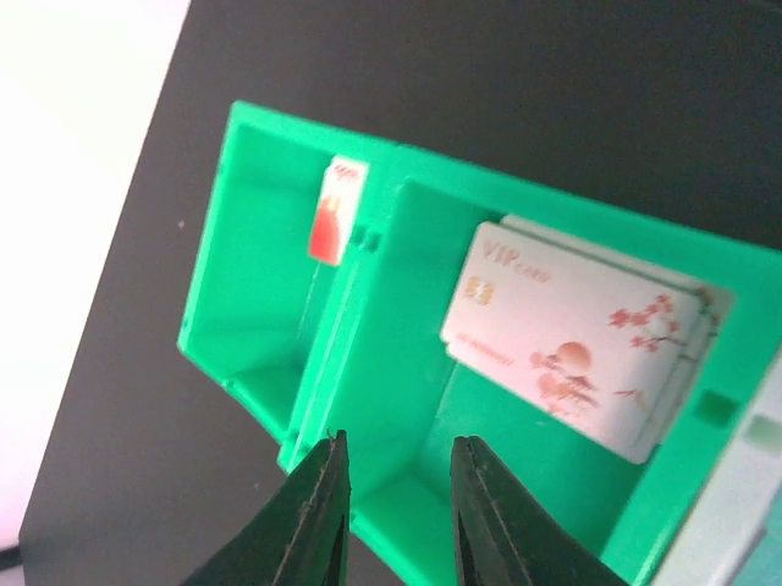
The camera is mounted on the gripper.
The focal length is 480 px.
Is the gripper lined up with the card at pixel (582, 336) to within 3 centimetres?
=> no
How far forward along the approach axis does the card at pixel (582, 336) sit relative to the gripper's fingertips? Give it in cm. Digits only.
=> 7.6
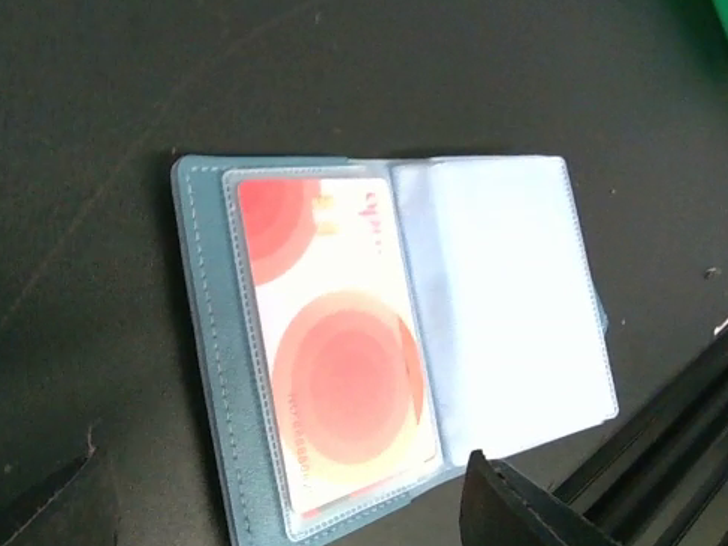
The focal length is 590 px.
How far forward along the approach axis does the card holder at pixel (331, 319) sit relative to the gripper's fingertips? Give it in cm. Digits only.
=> 6.7
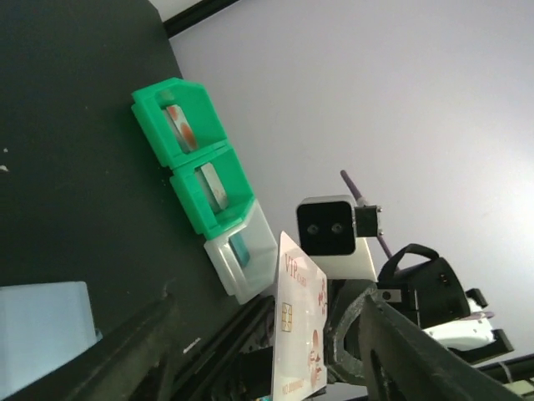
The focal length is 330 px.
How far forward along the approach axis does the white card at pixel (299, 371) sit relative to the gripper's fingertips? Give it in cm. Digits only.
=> 0.7
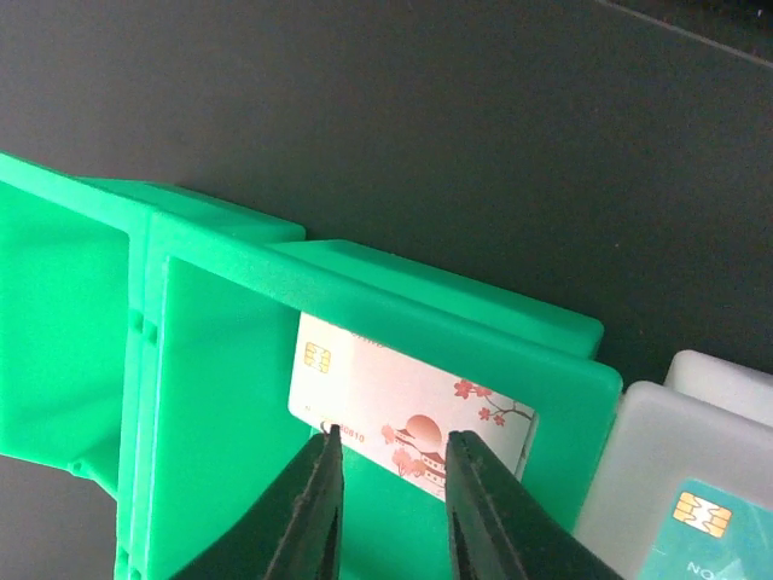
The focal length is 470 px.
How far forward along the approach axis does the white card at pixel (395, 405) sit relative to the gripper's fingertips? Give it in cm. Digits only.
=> 4.5
